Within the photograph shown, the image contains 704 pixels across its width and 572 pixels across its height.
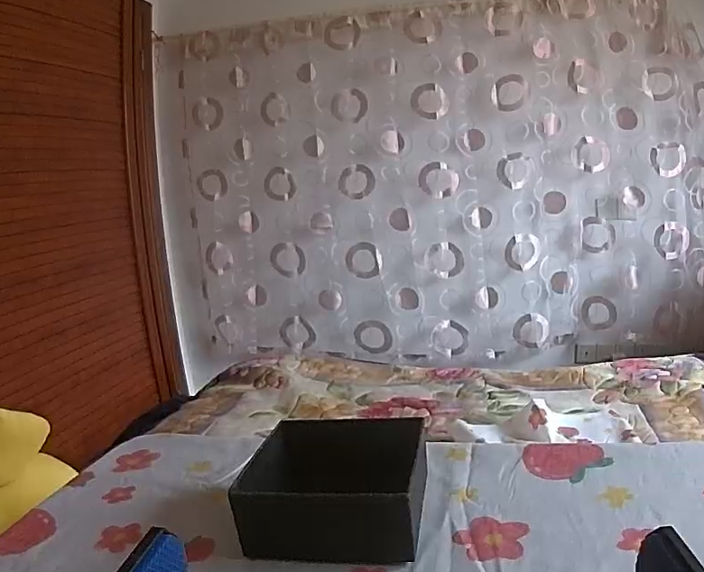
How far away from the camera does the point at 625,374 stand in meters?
1.31

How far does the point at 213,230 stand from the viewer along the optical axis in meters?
2.39

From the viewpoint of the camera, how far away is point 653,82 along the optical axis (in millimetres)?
1862

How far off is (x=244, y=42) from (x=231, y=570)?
230.2 centimetres

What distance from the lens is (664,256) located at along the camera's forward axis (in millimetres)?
1947

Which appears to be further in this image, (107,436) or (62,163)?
(107,436)

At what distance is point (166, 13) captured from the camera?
90.85 inches

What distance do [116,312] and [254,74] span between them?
1.35m

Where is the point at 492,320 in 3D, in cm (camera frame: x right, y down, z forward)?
(56.1, 13.4, 218.5)

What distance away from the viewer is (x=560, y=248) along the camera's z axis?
6.813ft

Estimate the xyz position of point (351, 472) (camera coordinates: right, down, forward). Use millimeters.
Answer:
(-2, 157, 454)

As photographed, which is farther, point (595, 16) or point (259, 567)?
point (595, 16)

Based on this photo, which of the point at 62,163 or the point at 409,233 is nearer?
the point at 62,163

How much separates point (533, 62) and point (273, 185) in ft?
3.80

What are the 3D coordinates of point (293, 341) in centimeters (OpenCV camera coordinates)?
(-25.2, 23.5, 239.0)

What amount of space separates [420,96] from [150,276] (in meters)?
1.26

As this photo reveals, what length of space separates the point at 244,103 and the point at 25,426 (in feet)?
6.06

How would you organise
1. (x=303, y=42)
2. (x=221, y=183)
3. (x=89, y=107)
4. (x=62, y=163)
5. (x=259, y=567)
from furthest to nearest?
(x=221, y=183)
(x=303, y=42)
(x=89, y=107)
(x=62, y=163)
(x=259, y=567)

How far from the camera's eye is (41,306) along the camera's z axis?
105.1 centimetres

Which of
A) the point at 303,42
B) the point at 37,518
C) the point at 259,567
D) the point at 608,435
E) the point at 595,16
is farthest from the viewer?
the point at 303,42

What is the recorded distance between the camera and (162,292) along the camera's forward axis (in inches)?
59.90

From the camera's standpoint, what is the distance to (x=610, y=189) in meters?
1.98

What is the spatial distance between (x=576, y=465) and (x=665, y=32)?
2107 mm
